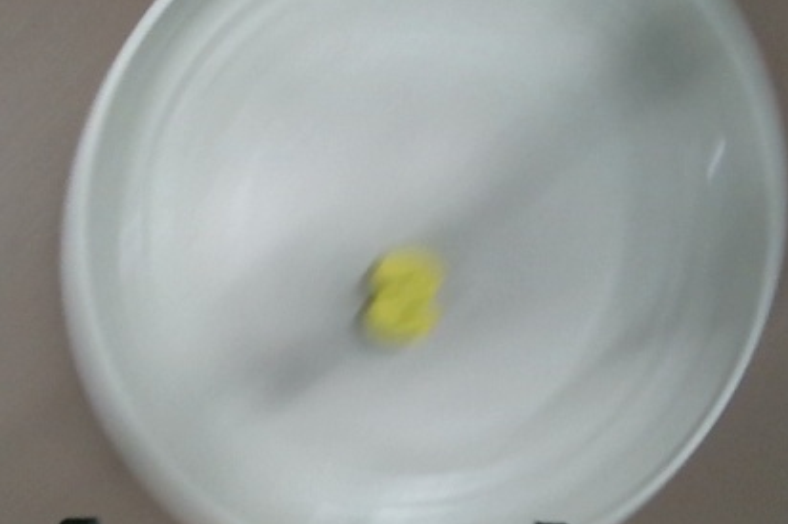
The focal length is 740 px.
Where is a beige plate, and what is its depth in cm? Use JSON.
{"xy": [331, 98], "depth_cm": 20.4}
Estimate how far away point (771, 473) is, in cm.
26.4
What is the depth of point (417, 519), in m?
0.229
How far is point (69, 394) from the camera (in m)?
0.214
